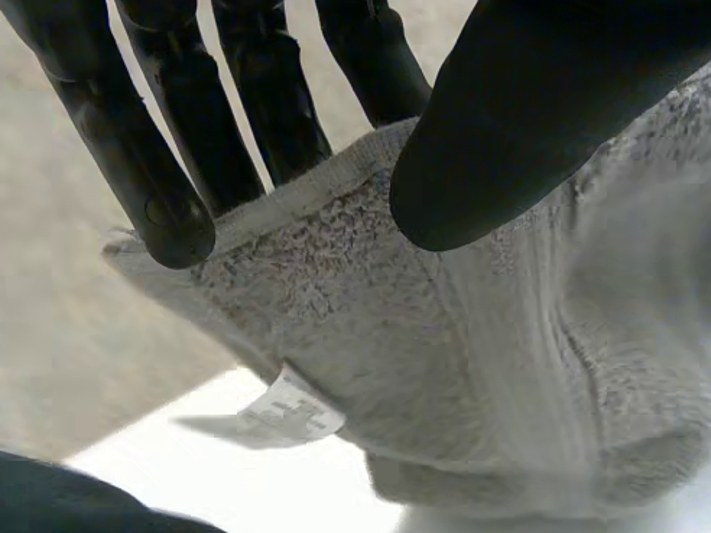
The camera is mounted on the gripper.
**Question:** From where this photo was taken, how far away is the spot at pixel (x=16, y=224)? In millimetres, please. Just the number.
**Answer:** 581

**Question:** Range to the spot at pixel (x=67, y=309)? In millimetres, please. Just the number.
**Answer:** 613

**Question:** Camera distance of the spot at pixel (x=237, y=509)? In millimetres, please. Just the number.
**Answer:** 462

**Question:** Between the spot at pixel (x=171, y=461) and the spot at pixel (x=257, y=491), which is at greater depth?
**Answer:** spot at pixel (x=171, y=461)

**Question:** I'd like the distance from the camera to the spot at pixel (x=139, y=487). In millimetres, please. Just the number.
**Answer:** 521

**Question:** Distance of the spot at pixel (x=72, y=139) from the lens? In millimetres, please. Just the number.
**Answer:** 592

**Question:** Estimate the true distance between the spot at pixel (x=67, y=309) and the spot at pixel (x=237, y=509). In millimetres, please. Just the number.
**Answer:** 308

